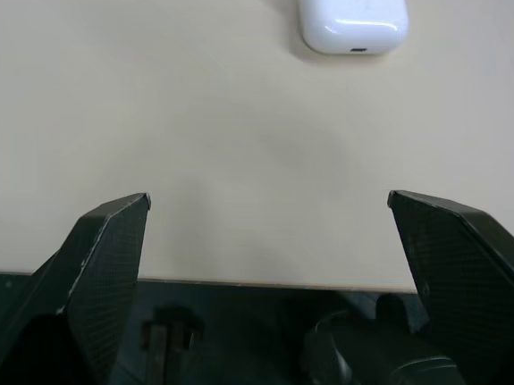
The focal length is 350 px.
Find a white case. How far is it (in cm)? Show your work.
Position in the image: (348, 17)
Opposite edges: (300, 16), (407, 18)
Span in pixels = sqrt((407 - 300)**2 + (18 - 16)**2) = 107 px
Real span ~ 4.9 cm
Depth = focal length * real span / span in pixels = 350 * 4.9 / 107 = 16.0 cm
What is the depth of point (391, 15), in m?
0.161
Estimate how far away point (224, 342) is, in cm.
83.1
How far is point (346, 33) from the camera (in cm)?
16.2
